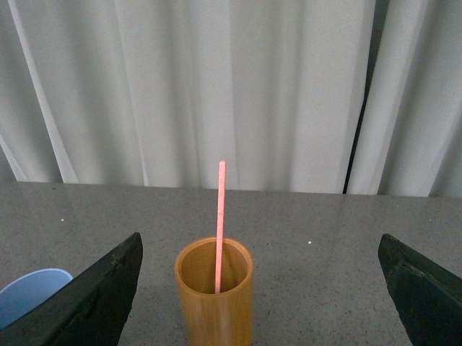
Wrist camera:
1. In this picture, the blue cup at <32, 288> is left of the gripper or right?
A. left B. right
A. left
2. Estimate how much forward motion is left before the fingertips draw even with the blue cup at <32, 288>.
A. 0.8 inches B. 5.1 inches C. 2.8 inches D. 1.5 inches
B. 5.1 inches
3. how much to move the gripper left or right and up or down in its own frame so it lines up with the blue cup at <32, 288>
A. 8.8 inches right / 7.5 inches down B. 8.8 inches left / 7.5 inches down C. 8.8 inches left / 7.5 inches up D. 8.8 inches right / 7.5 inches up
B. 8.8 inches left / 7.5 inches down
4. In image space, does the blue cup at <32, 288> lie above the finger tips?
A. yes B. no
B. no
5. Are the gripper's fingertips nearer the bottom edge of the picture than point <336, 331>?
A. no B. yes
A. no
